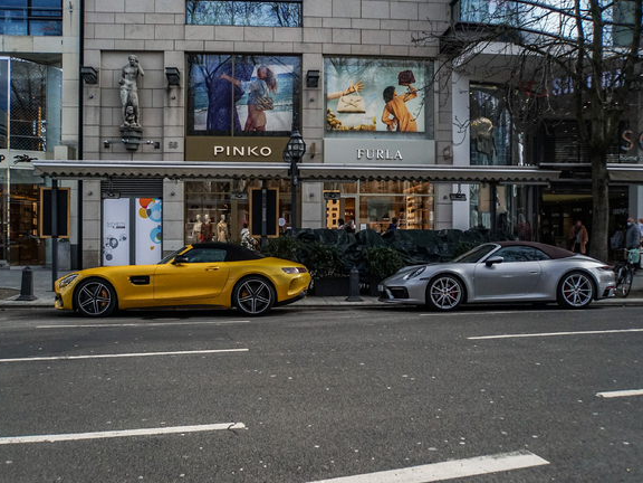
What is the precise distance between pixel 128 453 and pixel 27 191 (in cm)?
1936

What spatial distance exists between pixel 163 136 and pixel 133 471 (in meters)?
17.8

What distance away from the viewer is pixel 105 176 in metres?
13.7

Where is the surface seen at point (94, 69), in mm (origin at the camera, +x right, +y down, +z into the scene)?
(-7886, -5948, 19406)

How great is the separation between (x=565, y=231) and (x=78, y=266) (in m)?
18.5

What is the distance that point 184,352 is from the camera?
6.47 metres

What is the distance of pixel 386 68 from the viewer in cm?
2052

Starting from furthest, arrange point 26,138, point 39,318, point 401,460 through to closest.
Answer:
point 26,138, point 39,318, point 401,460

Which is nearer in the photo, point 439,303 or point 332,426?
point 332,426

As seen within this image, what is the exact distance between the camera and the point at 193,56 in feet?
65.7

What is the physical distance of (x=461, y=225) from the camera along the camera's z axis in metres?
20.2

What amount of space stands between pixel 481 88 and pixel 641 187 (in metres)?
7.04

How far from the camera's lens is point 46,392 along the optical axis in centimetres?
481

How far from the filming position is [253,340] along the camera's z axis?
7.30 m

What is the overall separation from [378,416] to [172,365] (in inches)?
103

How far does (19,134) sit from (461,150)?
15.9m

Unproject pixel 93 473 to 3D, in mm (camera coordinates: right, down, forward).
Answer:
(-1295, 1314, 3171)

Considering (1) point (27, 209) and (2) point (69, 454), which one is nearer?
(2) point (69, 454)

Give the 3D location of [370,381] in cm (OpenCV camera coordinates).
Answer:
(44, 128, 511)

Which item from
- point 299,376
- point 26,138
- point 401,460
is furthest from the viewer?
point 26,138

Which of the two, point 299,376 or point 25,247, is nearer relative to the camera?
point 299,376

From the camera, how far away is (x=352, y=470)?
321cm

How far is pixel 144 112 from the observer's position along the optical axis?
19800 mm
